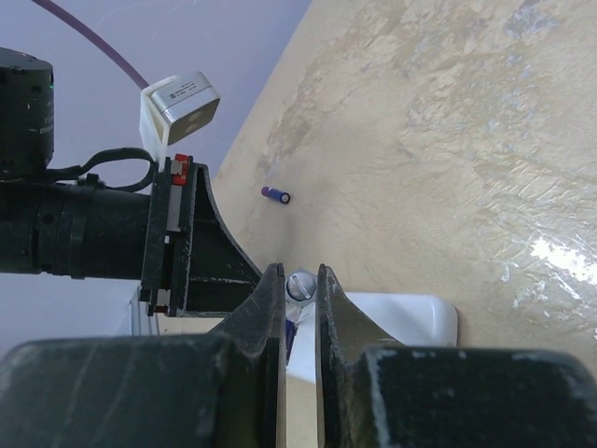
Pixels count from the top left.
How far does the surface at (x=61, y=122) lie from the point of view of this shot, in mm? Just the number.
445
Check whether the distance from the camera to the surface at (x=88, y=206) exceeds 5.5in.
Yes.
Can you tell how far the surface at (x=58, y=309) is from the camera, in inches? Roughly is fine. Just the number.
22
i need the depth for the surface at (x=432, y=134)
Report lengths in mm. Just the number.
225
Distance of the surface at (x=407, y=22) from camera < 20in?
Yes.
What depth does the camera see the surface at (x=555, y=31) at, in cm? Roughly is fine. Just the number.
18
